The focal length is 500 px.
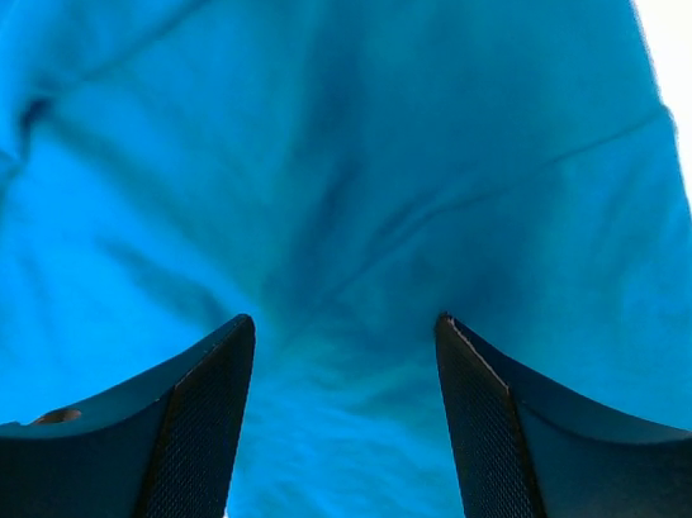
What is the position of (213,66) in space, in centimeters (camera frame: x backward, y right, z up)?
(-14.3, -3.8, 5.6)

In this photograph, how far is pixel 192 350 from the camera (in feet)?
0.373

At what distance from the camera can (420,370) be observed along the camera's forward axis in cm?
15.8

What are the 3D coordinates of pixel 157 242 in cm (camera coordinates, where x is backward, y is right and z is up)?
(-17.2, -6.5, 0.6)

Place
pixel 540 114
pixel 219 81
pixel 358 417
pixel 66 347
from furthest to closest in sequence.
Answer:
pixel 66 347 → pixel 358 417 → pixel 219 81 → pixel 540 114

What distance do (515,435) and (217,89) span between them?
121mm

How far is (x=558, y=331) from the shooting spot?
139 mm

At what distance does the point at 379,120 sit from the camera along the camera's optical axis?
0.437ft

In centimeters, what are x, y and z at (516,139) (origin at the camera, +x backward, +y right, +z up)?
(-12.6, 4.3, 3.1)

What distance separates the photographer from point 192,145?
0.154m

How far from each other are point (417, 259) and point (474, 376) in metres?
0.049

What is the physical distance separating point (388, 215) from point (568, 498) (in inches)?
3.71

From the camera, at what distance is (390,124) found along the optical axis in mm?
133

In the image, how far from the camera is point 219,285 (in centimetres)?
16.7

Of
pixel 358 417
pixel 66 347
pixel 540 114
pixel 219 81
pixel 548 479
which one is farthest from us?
pixel 66 347

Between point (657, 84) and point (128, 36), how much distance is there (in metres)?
0.142

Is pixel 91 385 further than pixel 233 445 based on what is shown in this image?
Yes

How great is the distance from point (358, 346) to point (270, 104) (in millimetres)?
79

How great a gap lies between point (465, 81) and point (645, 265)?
68 mm

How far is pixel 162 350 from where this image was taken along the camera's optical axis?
0.184 meters

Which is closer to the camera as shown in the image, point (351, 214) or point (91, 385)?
point (351, 214)

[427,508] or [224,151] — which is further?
[427,508]

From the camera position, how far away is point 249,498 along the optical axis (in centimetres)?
19.8
